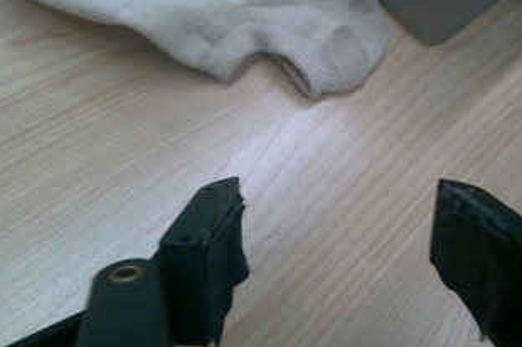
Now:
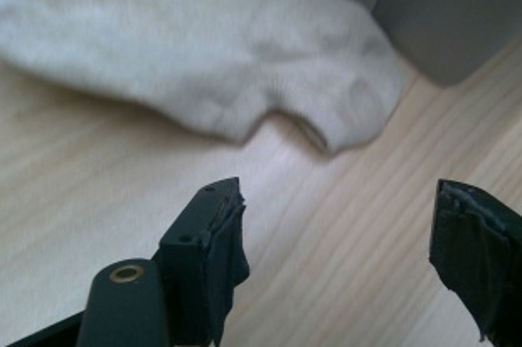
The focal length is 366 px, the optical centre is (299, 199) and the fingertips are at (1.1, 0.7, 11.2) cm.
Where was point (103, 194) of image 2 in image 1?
[92, 118]
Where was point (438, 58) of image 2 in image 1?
[423, 14]
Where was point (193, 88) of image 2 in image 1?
[183, 21]
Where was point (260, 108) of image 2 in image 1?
[247, 49]
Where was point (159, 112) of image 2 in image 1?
[148, 38]
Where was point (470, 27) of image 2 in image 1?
out of view
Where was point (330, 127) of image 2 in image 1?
[314, 71]
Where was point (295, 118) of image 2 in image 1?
[281, 61]
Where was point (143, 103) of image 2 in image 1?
[134, 28]
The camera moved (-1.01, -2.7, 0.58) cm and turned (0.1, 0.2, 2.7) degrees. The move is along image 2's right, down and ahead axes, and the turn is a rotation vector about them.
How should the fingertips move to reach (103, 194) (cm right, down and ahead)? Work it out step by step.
Match in image 1: (92, 118)
Lens distortion: small
Without the rotation = (92, 118) rotated by (-0.1, -0.2, -2.7) degrees = (87, 128)
Disparity in y = 128 - 194 = -66 px
Pixels from centre = 128 - 199 = -71 px
Depth = (focal length · move down - pixels from centre · move ahead) / disparity = (366 · (-2.7) - (-71) · 0.58) / (-66) = (-988.2 - (-41.18)) / (-66) = -947.02 / (-66) = 14.3 cm
Right of the camera = (x - centre x) · depth / focal length = (103 - 299) · 14.3 / 366 = -7.7 cm
Down from the camera = (y - centre y) · depth / focal length = (194 - 199) · 14.3 / 366 = -0.2 cm
Offset = (right, down, depth) - fingertips = (-7.7, -0.2, 14.3) - (1.1, 0.7, 11.2) = (-8.8, -0.9, 3.1) cm
Between the fingers? no
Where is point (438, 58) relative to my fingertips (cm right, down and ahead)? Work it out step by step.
Match in image 1: (423, 14)
Lens distortion: small
Without the rotation = (423, 14) rotated by (-0.1, -0.2, -2.7) degrees = (413, 9)
Disparity in y = 9 - 58 = -49 px
Pixels from centre = 9 - 199 = -190 px
Depth = (focal length · move down - pixels from centre · move ahead) / disparity = (366 · (-2.7) - (-190) · 0.58) / (-49) = (-988.2 - (-110.2)) / (-49) = -878 / (-49) = 17.9 cm
Right of the camera = (x - centre x) · depth / focal length = (438 - 299) · 17.9 / 366 = 6.8 cm
Down from the camera = (y - centre y) · depth / focal length = (58 - 199) · 17.9 / 366 = -6.9 cm
Offset = (right, down, depth) - fingertips = (6.8, -6.9, 17.9) - (1.1, 0.7, 11.2) = (5.7, -7.6, 6.7) cm
Between the fingers? no
